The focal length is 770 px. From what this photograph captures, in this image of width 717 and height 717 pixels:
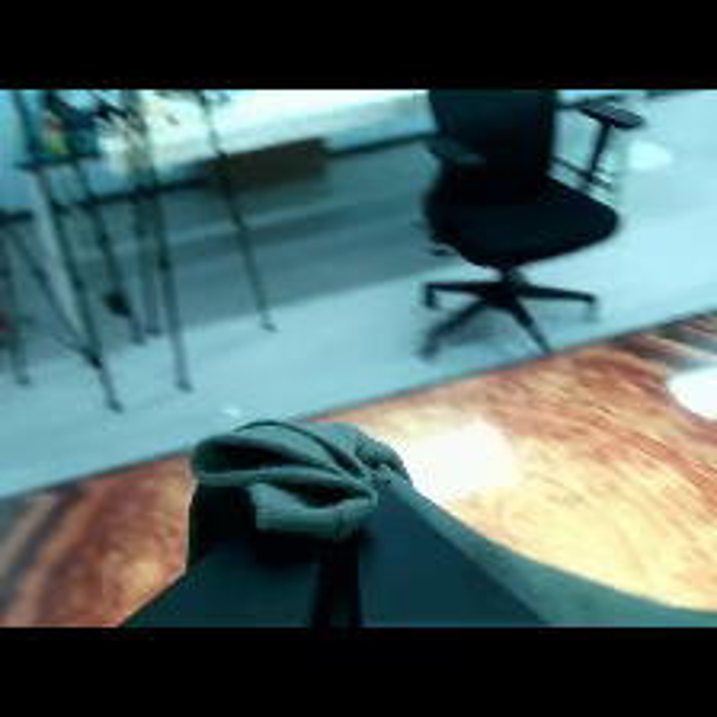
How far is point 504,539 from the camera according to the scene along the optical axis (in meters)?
0.929

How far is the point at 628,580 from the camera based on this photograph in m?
0.863

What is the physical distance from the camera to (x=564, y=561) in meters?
0.892
